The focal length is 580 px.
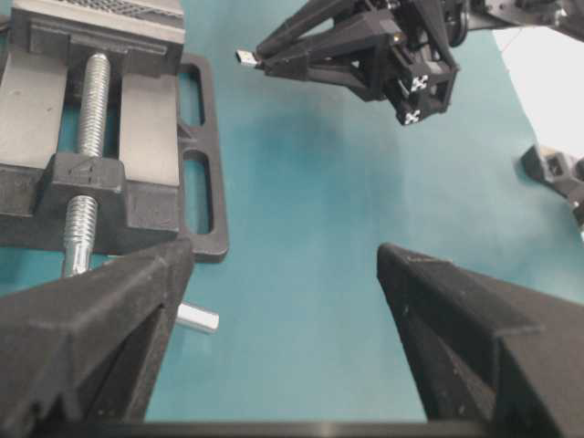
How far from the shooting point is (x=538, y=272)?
45.3 cm

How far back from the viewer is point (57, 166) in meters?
0.278

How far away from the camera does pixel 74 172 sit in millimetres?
280

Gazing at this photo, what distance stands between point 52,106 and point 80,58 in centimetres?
4.1

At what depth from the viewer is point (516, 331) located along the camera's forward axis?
9.3 centimetres

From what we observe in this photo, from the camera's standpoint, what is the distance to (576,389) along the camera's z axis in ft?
0.289

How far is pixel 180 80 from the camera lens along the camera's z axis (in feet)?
1.451

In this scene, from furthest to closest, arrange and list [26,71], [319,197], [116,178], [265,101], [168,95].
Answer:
[265,101]
[319,197]
[168,95]
[26,71]
[116,178]

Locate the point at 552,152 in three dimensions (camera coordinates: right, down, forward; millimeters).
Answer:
(267, -62, 572)

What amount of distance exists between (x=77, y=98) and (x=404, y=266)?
0.294m

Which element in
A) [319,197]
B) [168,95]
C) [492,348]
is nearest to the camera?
[492,348]

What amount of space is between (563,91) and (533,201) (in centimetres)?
100.2

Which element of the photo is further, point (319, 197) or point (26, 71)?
point (319, 197)

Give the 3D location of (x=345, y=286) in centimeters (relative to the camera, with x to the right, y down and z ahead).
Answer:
(4.0, 4.5, 37.2)

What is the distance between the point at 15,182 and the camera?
0.296 m

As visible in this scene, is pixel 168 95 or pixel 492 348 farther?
pixel 168 95

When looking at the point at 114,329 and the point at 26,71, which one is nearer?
the point at 114,329

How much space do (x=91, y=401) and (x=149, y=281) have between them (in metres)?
0.028

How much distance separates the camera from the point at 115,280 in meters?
0.118

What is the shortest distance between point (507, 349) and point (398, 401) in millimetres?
256

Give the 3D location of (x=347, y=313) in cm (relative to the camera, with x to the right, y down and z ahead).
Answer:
(4.0, 6.0, 35.8)

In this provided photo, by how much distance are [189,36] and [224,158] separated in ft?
0.450

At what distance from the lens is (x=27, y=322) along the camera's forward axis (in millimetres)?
92
